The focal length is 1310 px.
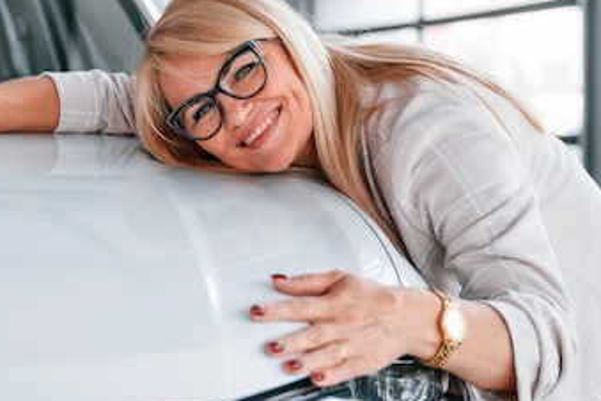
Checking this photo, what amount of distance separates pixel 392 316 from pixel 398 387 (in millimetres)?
84

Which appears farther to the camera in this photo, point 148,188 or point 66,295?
point 148,188

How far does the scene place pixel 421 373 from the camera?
1.47m

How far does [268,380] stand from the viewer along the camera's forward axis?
4.25ft

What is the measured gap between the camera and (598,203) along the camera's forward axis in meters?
1.91

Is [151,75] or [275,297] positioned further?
[151,75]

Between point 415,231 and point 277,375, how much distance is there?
48 cm

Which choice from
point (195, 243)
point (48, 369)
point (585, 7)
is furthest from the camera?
point (585, 7)

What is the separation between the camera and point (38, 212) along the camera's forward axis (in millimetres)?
1457

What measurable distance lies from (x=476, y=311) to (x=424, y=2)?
1141 cm

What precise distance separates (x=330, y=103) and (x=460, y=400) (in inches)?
20.3

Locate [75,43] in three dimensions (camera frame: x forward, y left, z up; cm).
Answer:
(280, 48, 33)

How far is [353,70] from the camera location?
1916mm

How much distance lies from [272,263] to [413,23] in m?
11.8

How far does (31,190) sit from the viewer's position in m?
1.56

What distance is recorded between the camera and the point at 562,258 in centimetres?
185

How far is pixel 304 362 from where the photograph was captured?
1328 mm

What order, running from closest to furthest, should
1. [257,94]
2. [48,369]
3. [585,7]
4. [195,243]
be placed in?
[48,369]
[195,243]
[257,94]
[585,7]

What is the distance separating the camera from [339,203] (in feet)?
5.53

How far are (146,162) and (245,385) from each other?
2.33 ft

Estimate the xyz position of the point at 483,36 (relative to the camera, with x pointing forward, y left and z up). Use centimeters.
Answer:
(1152, -161, 144)

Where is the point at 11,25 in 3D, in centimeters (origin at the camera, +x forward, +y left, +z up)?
(280, 62, 37)

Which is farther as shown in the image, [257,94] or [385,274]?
[257,94]
